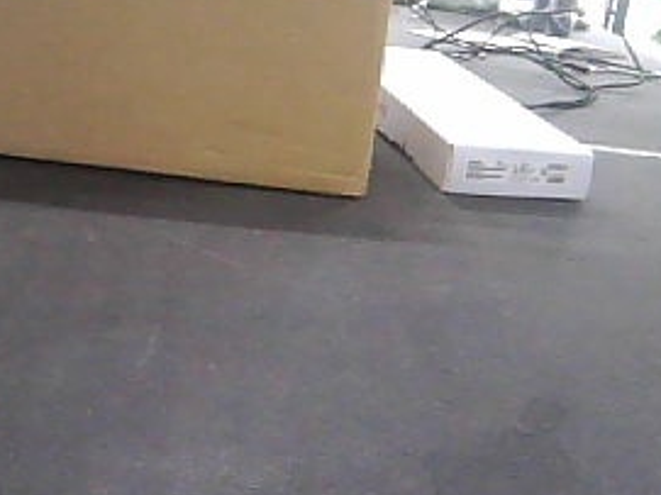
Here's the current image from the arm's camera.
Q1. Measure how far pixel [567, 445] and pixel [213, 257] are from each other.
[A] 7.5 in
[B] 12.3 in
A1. B

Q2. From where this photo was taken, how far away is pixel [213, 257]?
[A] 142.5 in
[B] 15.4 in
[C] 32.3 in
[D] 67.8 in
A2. C

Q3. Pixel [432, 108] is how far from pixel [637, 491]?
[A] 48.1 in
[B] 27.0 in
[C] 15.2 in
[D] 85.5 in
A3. B

